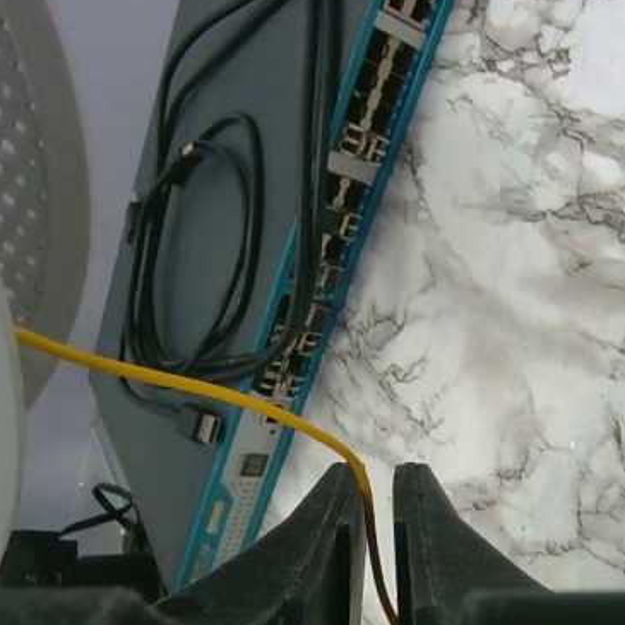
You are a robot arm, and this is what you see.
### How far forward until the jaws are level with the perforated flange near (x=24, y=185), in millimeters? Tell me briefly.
Roughly 37 mm ahead of the tips.

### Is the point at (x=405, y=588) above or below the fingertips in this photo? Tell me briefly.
The point at (x=405, y=588) appears below the fingertips in the photo.

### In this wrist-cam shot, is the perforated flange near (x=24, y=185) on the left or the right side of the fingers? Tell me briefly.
I'd say left.

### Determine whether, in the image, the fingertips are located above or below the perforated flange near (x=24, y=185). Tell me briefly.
The fingertips appear below the perforated flange near (x=24, y=185) in the image.

